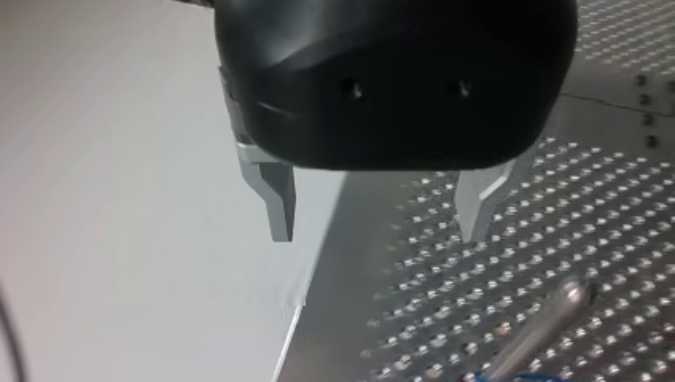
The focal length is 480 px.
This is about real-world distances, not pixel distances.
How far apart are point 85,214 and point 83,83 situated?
154mm

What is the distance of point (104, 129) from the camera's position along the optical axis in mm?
412

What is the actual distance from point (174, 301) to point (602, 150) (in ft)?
1.226

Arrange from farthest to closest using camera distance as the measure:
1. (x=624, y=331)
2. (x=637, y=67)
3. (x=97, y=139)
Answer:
(x=637, y=67) > (x=97, y=139) > (x=624, y=331)

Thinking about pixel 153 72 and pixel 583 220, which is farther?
pixel 153 72

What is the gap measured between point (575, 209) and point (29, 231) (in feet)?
1.347

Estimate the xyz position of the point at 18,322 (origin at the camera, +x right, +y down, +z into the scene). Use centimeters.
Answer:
(-20.4, 7.3, 30.5)

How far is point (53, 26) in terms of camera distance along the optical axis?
493 mm

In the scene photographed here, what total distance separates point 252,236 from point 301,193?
5.4 cm

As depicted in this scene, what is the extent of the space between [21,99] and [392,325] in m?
0.376

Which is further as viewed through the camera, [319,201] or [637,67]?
[637,67]

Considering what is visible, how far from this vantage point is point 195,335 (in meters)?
0.306

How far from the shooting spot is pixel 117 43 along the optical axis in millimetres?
484

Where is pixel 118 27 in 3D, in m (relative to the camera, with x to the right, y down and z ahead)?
(-0.231, -0.184, 0.500)

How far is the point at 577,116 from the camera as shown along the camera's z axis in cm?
45.3

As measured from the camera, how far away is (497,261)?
35.2 cm

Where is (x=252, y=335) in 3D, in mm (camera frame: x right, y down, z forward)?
(-58, 82, 308)

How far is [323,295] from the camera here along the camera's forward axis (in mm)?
327

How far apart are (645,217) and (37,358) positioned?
1.449ft

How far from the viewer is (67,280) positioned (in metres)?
0.324

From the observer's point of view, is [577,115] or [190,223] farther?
[577,115]

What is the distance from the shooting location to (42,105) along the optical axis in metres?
0.424

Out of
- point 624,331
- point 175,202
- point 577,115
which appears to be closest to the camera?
point 624,331
